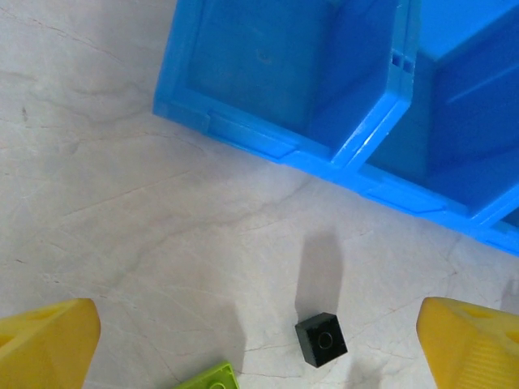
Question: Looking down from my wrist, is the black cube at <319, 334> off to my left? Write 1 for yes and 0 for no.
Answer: 0

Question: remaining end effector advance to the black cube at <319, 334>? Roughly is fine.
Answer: 0.11 m

